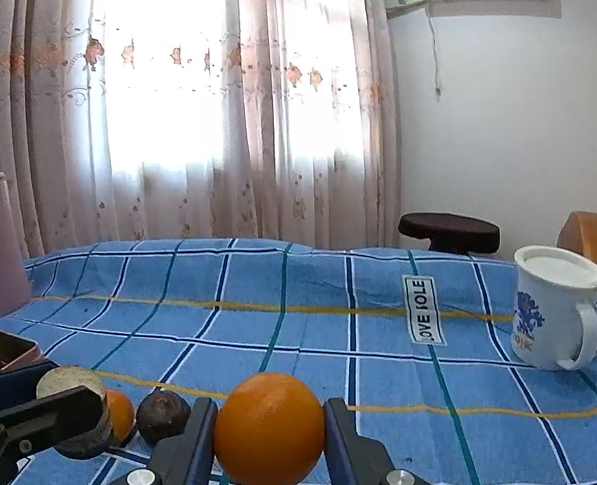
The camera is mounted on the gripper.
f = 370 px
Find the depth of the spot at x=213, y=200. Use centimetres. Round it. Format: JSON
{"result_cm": 150}
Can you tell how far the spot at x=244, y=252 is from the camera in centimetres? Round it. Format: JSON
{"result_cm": 46}
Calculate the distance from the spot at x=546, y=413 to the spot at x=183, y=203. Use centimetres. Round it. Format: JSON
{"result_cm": 133}
